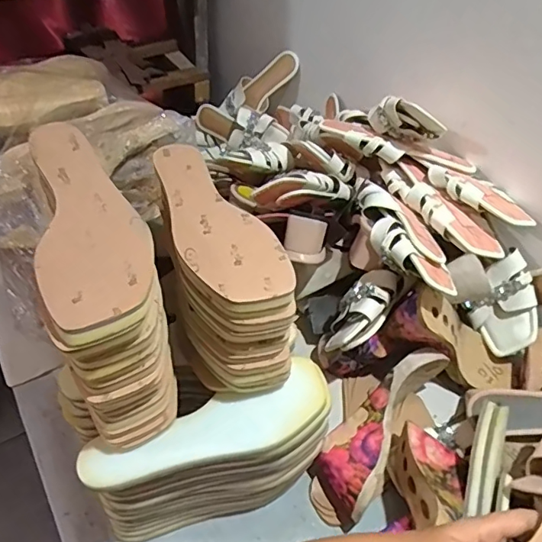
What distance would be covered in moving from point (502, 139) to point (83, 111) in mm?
620

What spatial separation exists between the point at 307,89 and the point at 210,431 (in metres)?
0.83

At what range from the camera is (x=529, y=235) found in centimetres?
72.5

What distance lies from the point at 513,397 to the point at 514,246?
0.22 m

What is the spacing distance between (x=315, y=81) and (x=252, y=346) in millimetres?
783

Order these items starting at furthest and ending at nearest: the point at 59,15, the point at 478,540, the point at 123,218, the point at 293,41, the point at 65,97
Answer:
the point at 59,15 > the point at 293,41 > the point at 65,97 > the point at 123,218 > the point at 478,540

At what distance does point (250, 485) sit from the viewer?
1.771ft

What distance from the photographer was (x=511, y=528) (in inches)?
13.66

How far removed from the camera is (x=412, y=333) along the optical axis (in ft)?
2.11

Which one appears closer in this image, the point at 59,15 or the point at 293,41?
the point at 293,41

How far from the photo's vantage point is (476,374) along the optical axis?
2.357ft

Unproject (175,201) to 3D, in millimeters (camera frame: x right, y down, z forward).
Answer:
(-91, -66, 488)

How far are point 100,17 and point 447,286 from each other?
1.18 meters

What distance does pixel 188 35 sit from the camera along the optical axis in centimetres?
138.9

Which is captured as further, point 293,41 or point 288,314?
point 293,41

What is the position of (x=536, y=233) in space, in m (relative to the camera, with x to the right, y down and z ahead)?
(0.375, -0.052, 0.720)

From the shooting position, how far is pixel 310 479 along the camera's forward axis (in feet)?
2.05

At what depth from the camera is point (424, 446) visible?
1.922 feet

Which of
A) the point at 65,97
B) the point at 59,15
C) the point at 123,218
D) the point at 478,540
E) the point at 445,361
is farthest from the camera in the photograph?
the point at 59,15

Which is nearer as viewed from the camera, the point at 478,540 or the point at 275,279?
the point at 478,540

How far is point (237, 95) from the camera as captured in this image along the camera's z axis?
1113 mm

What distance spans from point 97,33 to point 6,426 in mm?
1174

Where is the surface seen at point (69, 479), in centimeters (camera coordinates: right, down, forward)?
(-24.3, 25.3, 61.3)
